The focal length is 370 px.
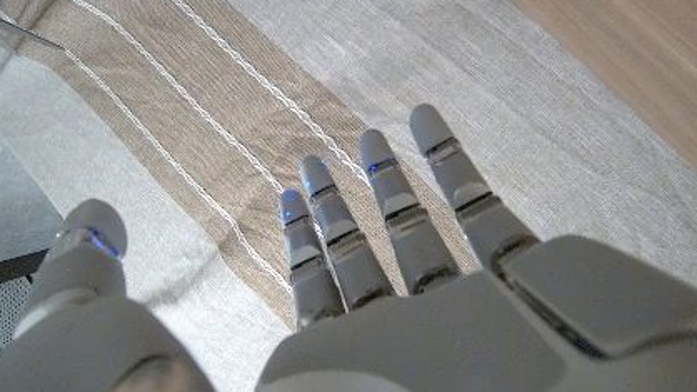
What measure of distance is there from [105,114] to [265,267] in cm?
43.2

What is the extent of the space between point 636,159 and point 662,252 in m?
0.105

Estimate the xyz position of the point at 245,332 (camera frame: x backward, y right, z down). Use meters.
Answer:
(-0.643, -0.183, 0.223)

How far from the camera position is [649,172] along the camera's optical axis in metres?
0.450

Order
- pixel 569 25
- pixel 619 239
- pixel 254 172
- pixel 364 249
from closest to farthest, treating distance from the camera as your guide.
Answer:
pixel 364 249 < pixel 569 25 < pixel 619 239 < pixel 254 172

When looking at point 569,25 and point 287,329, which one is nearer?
point 569,25

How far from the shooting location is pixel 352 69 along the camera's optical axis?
544 mm

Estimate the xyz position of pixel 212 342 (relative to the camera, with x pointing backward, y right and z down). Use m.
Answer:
(-0.667, -0.253, 0.249)

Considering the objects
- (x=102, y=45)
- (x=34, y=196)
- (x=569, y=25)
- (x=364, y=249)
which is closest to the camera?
(x=364, y=249)

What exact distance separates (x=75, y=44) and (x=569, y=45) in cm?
84.0

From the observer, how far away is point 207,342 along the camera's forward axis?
67.0cm

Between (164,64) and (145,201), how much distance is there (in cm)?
23.7

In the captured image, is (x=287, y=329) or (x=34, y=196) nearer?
(x=287, y=329)

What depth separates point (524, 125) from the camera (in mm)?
483

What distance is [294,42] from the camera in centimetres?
56.6

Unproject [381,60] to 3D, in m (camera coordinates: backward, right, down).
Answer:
(-0.530, 0.044, -0.175)

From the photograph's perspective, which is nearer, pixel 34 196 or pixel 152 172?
pixel 152 172

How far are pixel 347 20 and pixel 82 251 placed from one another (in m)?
0.510

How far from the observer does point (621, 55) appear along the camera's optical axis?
1.206 ft

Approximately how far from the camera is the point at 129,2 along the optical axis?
653 millimetres

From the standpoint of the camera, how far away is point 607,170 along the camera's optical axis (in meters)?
0.461

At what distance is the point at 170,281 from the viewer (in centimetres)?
68.9

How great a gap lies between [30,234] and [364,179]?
1.456 metres
